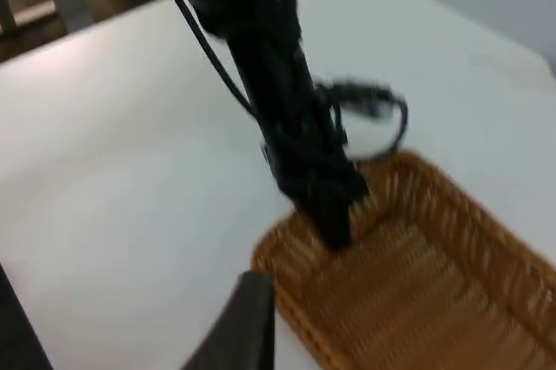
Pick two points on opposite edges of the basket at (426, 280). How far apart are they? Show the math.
True size: about 24.3 cm
Edge pixels: (252, 260), (545, 260)
Apparent size = 545 - 252 = 293 px
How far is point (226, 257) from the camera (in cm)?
60.2
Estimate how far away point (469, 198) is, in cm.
54.9
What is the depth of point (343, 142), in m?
0.534
